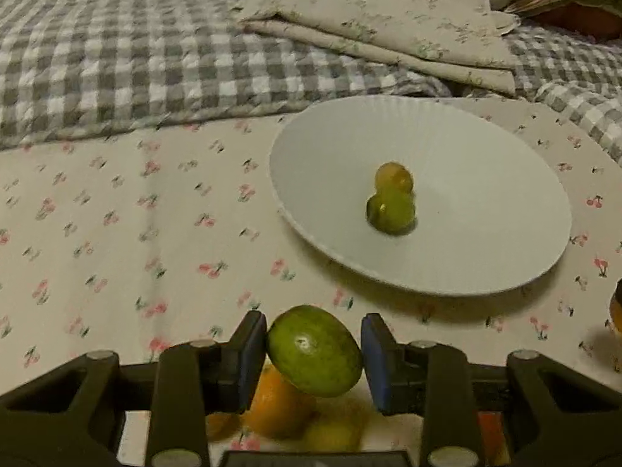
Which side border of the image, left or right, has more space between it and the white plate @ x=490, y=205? left
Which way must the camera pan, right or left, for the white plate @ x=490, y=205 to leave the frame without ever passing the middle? left
